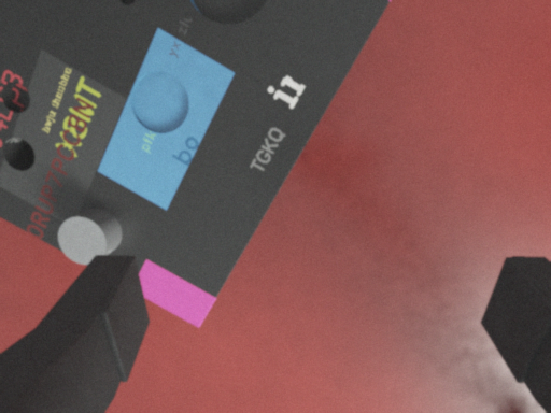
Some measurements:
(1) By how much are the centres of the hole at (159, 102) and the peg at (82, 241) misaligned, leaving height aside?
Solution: about 0.076 meters
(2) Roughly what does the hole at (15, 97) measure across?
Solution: about 0.015 meters
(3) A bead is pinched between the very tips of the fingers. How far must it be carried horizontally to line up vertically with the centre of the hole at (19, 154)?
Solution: about 0.153 meters
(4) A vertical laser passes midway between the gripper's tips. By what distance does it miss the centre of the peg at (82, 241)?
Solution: about 0.116 meters
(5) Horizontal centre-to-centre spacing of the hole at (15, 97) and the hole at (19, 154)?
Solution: about 0.028 meters
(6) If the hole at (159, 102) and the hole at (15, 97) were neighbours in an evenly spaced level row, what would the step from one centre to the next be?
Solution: about 0.073 meters
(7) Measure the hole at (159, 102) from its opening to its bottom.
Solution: about 0.003 meters
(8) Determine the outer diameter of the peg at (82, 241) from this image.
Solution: about 0.025 meters
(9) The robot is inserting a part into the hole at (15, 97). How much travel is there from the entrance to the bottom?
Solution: about 0.006 meters
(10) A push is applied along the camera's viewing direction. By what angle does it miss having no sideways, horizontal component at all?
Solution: about 16°
